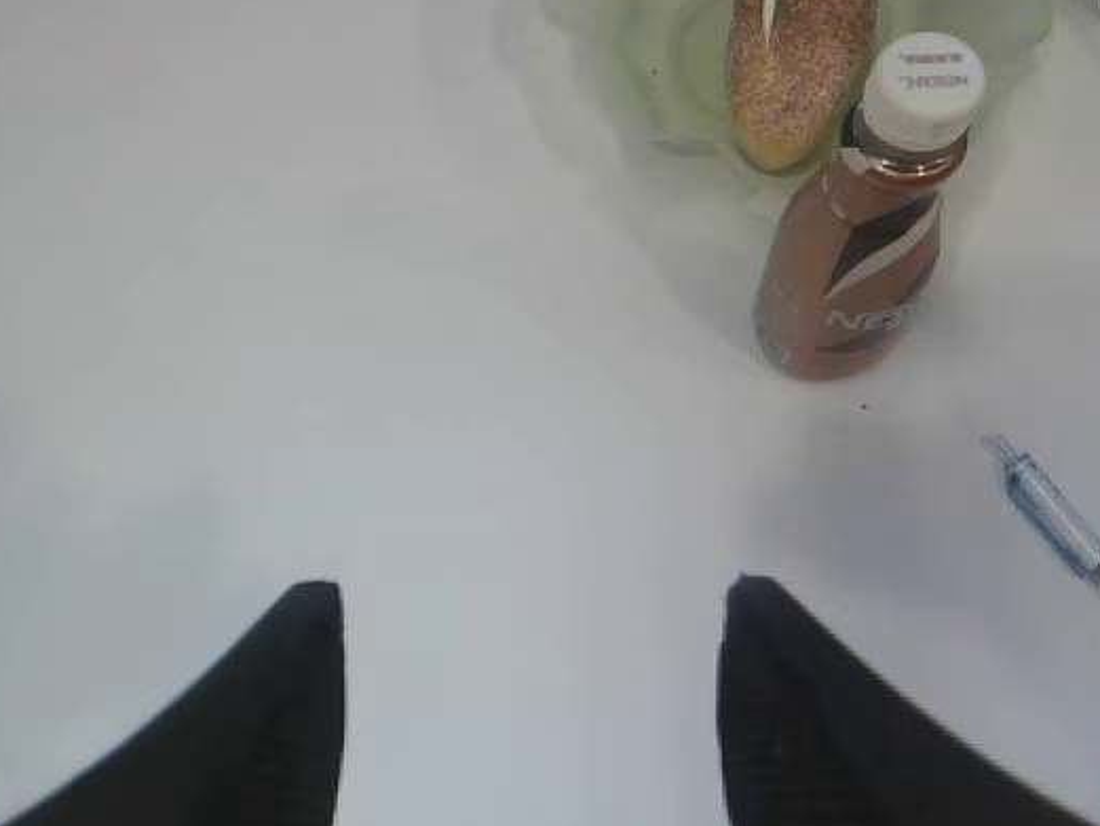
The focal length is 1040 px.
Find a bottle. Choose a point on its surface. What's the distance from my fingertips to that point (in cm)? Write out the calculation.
Where the fingertips would meet: at (532, 654), depth ≈ 12.0 cm
Bottle: at (856, 243), depth ≈ 34.7 cm
Forward = object depth - fingertip depth = 34.7 - 12.0 = 22.7 cm
Right of the fingertips ≈ 11.2 cm
Down from the fingertips ≈ -7.7 cm
Total distance = √(forward² + right² + down²) = √(22.7² + 11.2² + (-7.7)²) = 26.5 cm
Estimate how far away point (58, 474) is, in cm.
44.4
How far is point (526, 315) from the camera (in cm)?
46.0
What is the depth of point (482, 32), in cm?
52.8
